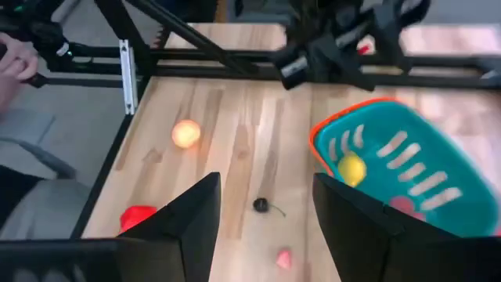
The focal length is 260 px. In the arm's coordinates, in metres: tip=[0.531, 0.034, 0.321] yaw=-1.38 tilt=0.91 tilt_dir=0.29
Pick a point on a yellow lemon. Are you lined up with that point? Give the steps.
Yellow lemon: at (352, 168)
Going straight down, the gripper lands at: (282, 261)
Offset right in the image: about 0.117 m
Offset up in the image: about 0.131 m
Image right, in the arm's axes = (cos(yaw), sin(yaw)) = (cos(-1.38), sin(-1.38)) = (0.190, -0.982)
Image up, in the arm's axes = (-sin(yaw), cos(yaw)) = (0.982, 0.190)
Move = offset right * image right + offset up * image up = 0.117 * (0.190, -0.982) + 0.131 * (0.982, 0.190) = (0.151, -0.090) m
Target = tip + move = (0.531, 0.034) + (0.151, -0.090) = (0.682, -0.056) m
Distance to move = sqrt(0.151^2 + (-0.090)^2) = 0.176 m
Lined up (within 0.02 m)? 0.176 >= 0.02, so no
